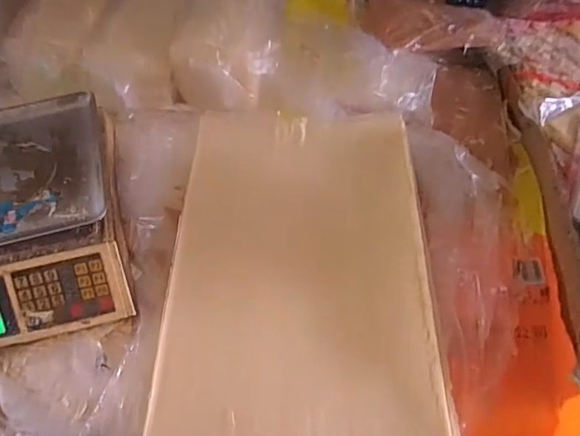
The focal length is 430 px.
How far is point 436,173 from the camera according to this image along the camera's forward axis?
66.5 cm

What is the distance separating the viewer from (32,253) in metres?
0.486

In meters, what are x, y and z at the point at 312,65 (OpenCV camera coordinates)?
(0.038, -0.268, 0.767)

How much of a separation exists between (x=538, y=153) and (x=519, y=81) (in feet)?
0.585

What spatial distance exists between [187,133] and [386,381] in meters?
0.474

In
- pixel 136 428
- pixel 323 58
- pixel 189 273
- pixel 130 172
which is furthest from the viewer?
pixel 323 58

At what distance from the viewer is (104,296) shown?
507 mm

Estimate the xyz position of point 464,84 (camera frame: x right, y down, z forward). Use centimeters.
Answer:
(30.7, -23.8, 80.1)

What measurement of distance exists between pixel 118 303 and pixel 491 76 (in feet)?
2.516

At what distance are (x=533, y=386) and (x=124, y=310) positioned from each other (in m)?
0.510

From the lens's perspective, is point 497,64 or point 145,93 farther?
point 497,64

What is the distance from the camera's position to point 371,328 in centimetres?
53.4

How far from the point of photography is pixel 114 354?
49.4 cm

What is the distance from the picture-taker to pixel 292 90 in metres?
0.757

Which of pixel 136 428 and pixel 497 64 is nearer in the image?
pixel 136 428

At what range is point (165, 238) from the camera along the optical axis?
0.588 m

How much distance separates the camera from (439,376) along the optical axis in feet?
1.664

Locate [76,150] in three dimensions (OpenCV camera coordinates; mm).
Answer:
(-283, -89, 546)

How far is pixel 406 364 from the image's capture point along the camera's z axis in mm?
513

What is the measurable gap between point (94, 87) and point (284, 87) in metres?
0.318

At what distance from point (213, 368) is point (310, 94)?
48.3 centimetres

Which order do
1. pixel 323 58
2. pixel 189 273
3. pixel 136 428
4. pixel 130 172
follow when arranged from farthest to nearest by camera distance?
pixel 323 58 → pixel 130 172 → pixel 189 273 → pixel 136 428

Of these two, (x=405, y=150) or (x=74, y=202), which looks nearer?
(x=74, y=202)
